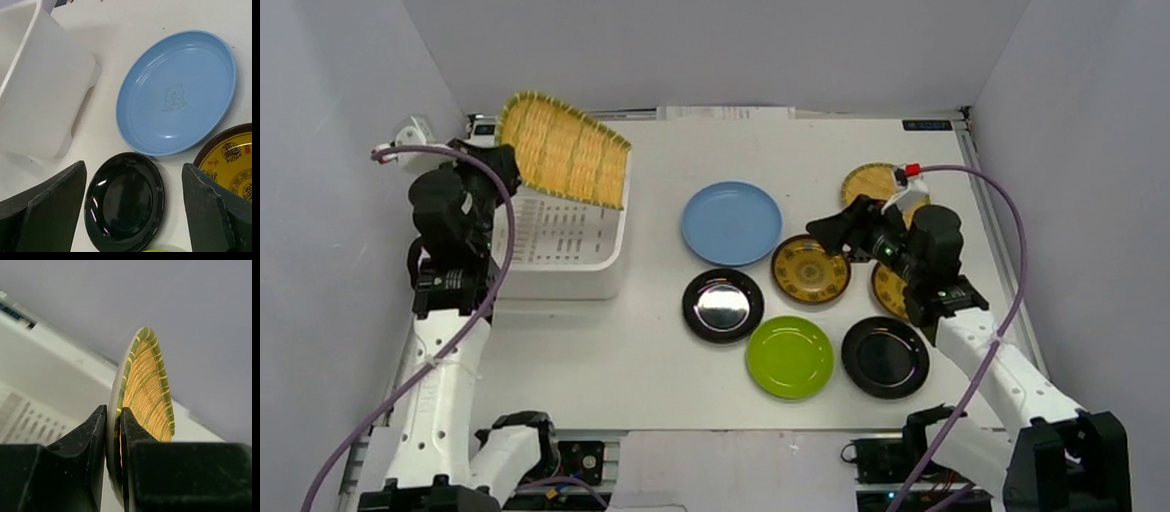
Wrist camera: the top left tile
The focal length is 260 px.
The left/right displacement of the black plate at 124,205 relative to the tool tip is 2.3 centimeters to the left.
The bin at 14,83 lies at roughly 38.8 centimeters from the camera.
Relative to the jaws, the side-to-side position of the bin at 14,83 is 19.5 centimeters to the left.
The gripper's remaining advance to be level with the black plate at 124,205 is 8.1 centimeters.
